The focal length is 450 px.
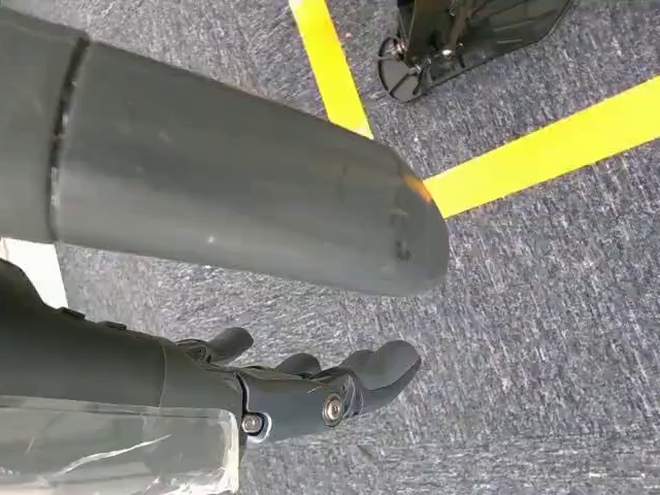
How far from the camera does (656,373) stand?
51.4 cm

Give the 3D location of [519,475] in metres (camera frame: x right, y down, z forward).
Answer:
(0.249, 0.303, 0.602)

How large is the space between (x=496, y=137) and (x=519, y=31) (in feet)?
0.407

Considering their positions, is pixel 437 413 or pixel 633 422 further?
pixel 437 413

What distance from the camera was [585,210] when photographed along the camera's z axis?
53.8 centimetres

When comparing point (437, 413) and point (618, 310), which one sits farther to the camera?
point (437, 413)

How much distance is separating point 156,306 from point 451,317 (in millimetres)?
705

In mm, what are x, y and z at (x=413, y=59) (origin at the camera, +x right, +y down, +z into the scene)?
(103, -237, 571)

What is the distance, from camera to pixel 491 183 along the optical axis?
0.593m

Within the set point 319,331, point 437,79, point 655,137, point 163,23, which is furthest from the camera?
point 163,23

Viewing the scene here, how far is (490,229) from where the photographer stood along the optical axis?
0.598m

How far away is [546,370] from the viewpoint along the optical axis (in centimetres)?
57.5

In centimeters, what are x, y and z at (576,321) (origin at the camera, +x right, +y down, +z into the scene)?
(29.5, 8.9, 55.2)

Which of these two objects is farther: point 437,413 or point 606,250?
point 437,413

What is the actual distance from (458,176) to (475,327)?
0.675 ft

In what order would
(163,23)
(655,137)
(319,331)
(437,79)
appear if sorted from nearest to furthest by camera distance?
1. (655,137)
2. (437,79)
3. (319,331)
4. (163,23)

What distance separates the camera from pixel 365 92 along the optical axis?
0.680 m

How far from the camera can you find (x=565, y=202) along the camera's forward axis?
54.9cm

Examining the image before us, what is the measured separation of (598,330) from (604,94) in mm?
270

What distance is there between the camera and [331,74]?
708 millimetres

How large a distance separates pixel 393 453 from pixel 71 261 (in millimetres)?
1047

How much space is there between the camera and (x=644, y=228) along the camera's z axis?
509 mm

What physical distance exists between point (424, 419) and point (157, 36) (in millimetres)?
918
